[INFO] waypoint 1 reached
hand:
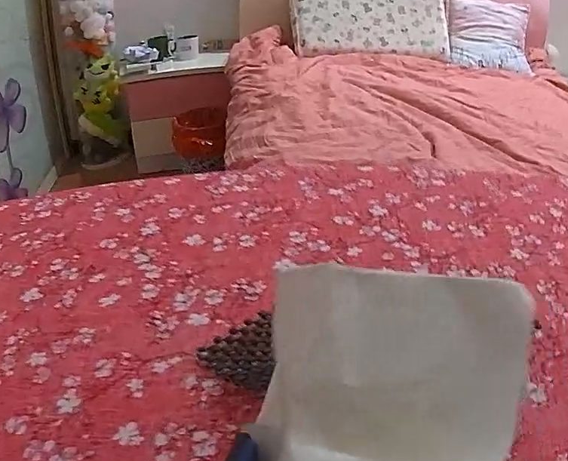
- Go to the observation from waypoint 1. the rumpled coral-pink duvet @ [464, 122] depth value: 122.9 cm.
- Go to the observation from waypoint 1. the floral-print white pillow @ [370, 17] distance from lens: 174.7 cm.
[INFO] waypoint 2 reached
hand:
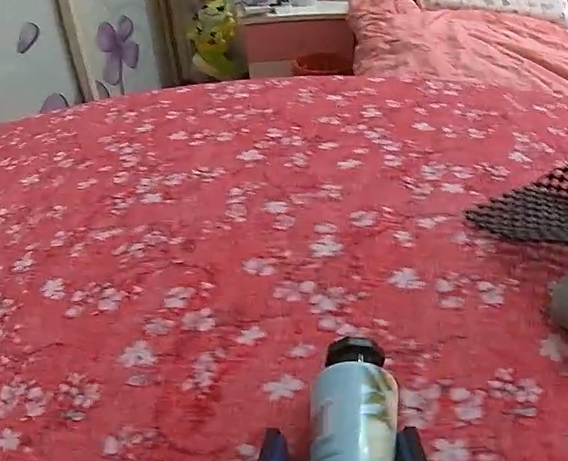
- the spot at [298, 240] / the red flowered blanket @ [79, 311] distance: 9.4 cm.
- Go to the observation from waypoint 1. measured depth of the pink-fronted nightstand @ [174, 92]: 175.6 cm.
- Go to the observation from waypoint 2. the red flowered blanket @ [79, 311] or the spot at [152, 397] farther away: The red flowered blanket @ [79, 311].
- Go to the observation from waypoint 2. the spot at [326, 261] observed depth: 17.9 cm.
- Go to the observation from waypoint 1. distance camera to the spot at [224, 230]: 28.2 cm.
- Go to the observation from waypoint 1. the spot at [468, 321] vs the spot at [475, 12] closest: The spot at [468, 321].
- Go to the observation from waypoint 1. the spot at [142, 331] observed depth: 21.3 cm.
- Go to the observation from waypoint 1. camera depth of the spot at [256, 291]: 23.5 cm.
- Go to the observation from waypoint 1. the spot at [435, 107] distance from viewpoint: 130.9 cm.
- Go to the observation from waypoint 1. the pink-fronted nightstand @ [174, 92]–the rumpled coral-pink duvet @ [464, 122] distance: 109.5 cm.
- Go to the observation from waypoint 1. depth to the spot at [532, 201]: 32.9 cm.
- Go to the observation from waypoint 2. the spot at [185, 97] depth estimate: 33.5 cm.
